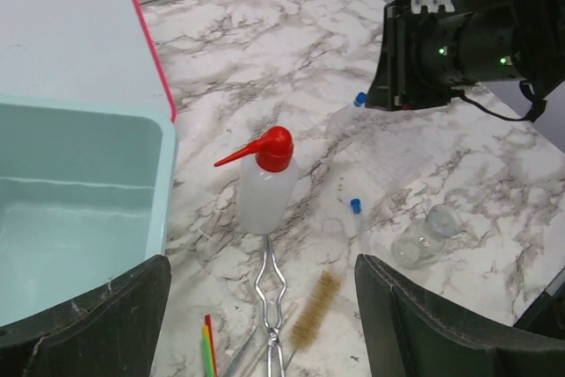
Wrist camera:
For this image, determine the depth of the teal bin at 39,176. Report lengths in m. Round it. about 0.38 m
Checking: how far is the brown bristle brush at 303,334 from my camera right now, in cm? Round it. about 40 cm
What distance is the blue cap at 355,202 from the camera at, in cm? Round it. about 49 cm
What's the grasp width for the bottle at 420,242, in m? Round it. about 0.04 m
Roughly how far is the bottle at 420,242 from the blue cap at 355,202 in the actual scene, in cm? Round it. about 10 cm
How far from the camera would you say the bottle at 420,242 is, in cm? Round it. about 42 cm
